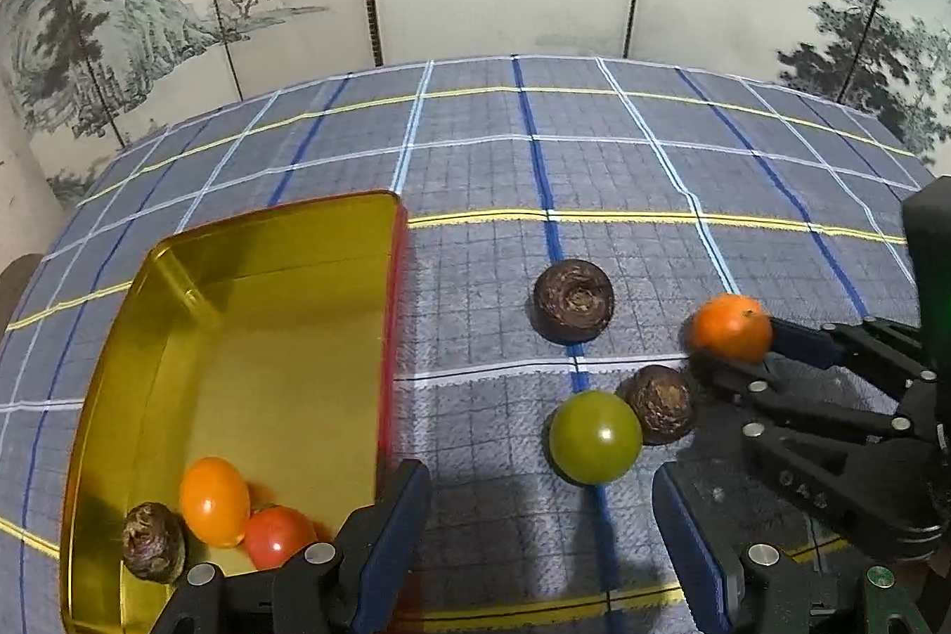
If the robot finishes with the orange fruit at column 211, row 492 and moves on to the green fruit at column 594, row 431, is its sideways motion in the image to the left or right?

right

Viewing this photo upside down, on which side of the green fruit at column 594, row 431 does the orange fruit at column 211, row 492 appear: right or left?

right

